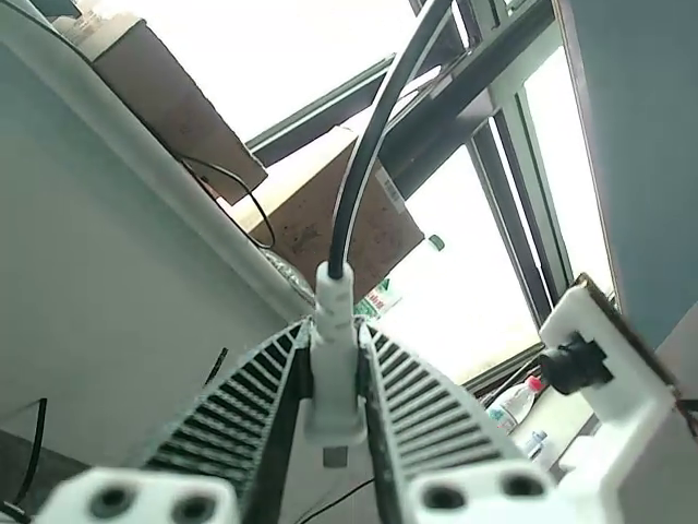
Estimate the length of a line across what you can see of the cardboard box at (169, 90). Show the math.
Actual span ~ 4.8 cm
Endpoints: (140, 117), (186, 75)
Apparent span = sqrt((186 - 140)**2 + (117 - 75)**2) = 62 px
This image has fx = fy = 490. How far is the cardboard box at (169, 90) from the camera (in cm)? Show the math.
Distance = focal length * actual span / apparent span = 490 * 4.8 / 62 = 37.9 cm
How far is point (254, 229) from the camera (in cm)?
51.7
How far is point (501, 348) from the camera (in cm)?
136.2
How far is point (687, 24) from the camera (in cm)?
35.2
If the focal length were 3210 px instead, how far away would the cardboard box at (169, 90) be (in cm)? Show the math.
Distance = focal length * actual span / apparent span = 3210 * 4.8 / 62 = 248.5 cm
